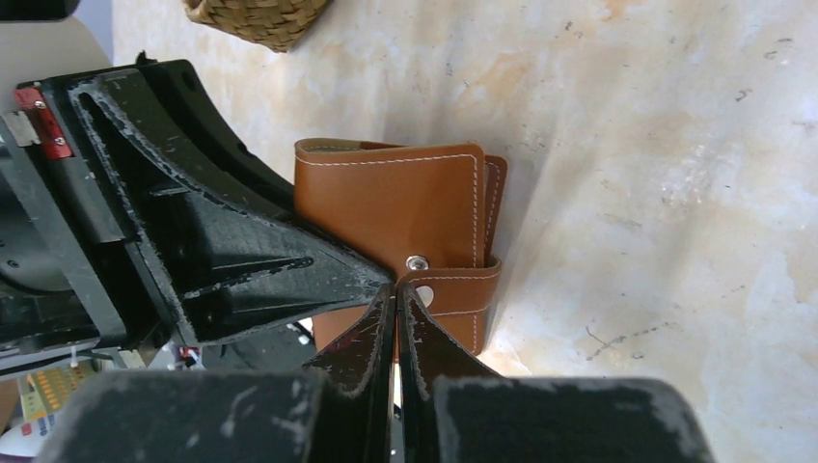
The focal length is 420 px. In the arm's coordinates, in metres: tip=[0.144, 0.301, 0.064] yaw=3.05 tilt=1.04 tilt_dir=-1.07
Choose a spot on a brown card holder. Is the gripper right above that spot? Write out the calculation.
Brown card holder: at (404, 200)
Going straight down, the gripper lands at: (432, 284)
Offset right in the picture ≈ 0.000 m
Offset up in the picture ≈ 0.033 m
Picture right, in the arm's axes = (cos(yaw), sin(yaw)) = (cos(3.05), sin(3.05)) = (-0.996, 0.091)
Picture up, in the arm's axes = (-sin(yaw), cos(yaw)) = (-0.091, -0.996)
Move = offset right × picture right + offset up × picture up = 0.000 × (-0.996, 0.091) + 0.033 × (-0.091, -0.996) = (-0.003, -0.033) m
Goal = tip + move = (0.144, 0.301) + (-0.003, -0.033) = (0.141, 0.268) m
Length of the move = √((-0.003)² + (-0.033)²) = 0.033 m
Lined up (within 0.02 m)? 0.033 ≥ 0.02, so no
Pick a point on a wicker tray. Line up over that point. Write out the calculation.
Wicker tray: at (271, 23)
Going straight down, the gripper lands at: (432, 284)
Offset right in the picture ≈ -0.112 m
Offset up in the picture ≈ 0.129 m
Picture right, in the arm's axes = (cos(yaw), sin(yaw)) = (cos(3.05), sin(3.05)) = (-0.996, 0.091)
Picture up, in the arm's axes = (-sin(yaw), cos(yaw)) = (-0.091, -0.996)
Move = offset right × picture right + offset up × picture up = -0.112 × (-0.996, 0.091) + 0.129 × (-0.091, -0.996) = (0.100, -0.139) m
Goal = tip + move = (0.144, 0.301) + (0.100, -0.139) = (0.244, 0.162) m
Length of the move = √(0.100² + (-0.139)²) = 0.171 m
Lined up before the move (within 0.02 m)? 0.171 ≥ 0.02, so no
